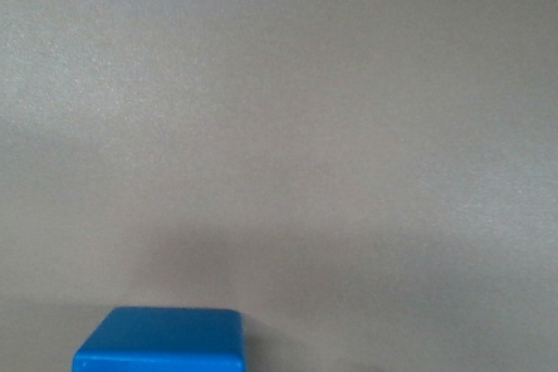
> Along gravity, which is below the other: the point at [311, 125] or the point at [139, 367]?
the point at [311, 125]
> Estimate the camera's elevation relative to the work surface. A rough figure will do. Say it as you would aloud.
eighteen centimetres
